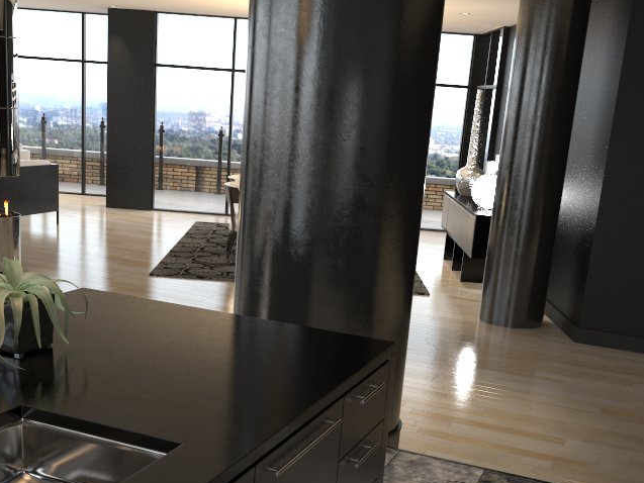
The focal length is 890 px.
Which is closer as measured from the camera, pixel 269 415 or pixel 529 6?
pixel 269 415

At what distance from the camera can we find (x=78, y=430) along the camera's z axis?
1.92m

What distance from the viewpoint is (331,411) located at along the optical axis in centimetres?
225

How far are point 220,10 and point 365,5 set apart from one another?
848cm

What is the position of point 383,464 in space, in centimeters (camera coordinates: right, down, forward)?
(20, 71, 281)

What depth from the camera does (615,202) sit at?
708cm

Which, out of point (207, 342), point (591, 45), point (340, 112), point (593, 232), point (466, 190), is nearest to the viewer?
point (207, 342)

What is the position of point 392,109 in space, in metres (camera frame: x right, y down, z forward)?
(0.30, -0.56, 3.92)

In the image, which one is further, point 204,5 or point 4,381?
point 204,5

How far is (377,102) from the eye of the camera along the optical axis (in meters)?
3.88

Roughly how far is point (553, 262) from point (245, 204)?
490cm

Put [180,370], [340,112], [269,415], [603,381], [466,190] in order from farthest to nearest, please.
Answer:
[466,190], [603,381], [340,112], [180,370], [269,415]

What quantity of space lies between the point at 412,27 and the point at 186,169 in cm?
950

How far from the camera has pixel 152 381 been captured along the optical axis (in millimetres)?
2203

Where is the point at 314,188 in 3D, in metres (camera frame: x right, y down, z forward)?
(-0.03, -0.22, 3.86)

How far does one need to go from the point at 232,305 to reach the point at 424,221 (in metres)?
6.06

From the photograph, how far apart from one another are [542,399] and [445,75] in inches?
311

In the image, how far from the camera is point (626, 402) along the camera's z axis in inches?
229

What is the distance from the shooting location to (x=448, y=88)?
1291 cm

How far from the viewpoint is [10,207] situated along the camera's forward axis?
10375 millimetres

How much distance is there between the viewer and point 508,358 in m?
6.66

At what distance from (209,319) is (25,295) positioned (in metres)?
0.69

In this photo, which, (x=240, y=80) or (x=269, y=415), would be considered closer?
(x=269, y=415)
